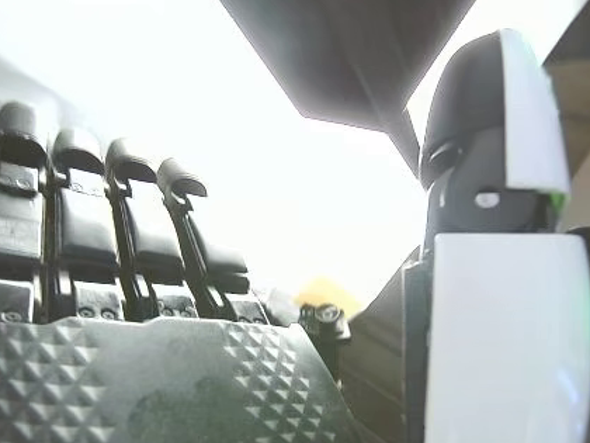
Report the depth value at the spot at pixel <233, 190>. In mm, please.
575 millimeters
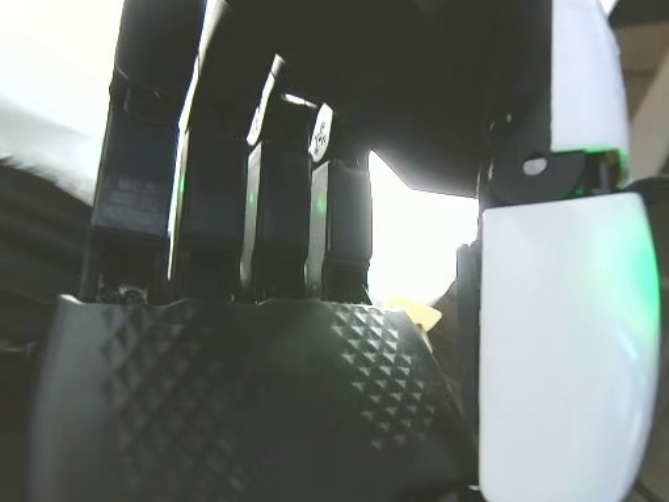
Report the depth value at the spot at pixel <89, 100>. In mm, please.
363 millimeters
